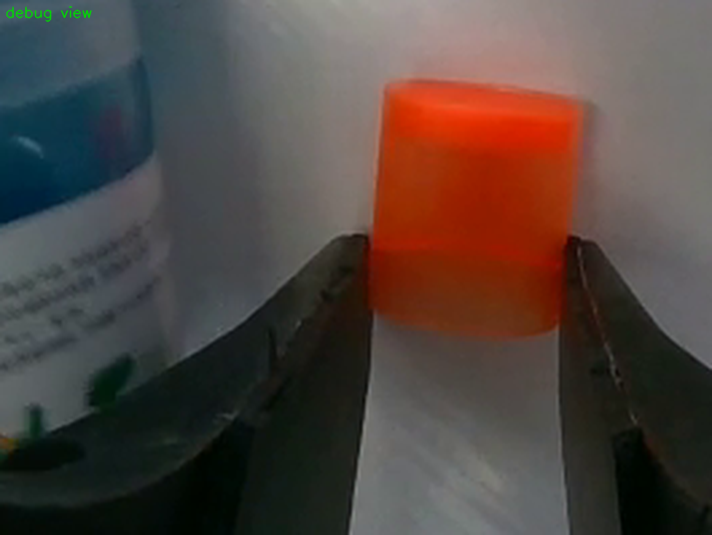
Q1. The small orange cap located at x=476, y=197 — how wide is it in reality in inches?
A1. 1.0

